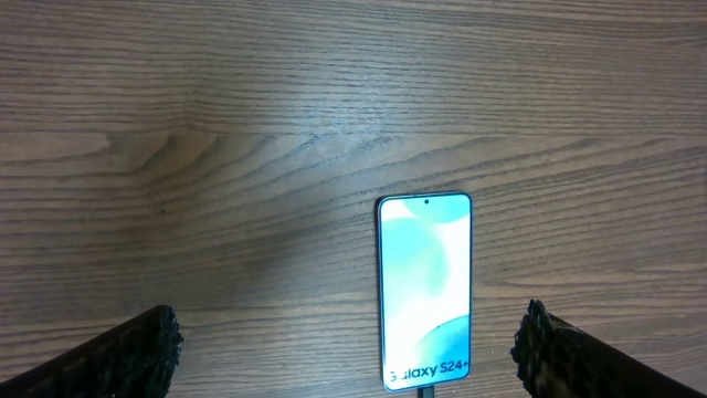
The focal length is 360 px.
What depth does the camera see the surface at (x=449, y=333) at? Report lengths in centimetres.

About 28.9 centimetres

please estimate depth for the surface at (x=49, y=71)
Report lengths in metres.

About 0.216 metres

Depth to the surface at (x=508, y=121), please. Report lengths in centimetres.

About 28.4 centimetres

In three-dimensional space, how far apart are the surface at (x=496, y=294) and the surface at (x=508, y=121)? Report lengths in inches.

About 5.7 inches

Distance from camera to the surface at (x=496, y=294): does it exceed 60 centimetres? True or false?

False

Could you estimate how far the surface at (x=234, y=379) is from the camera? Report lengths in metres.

About 0.267 metres

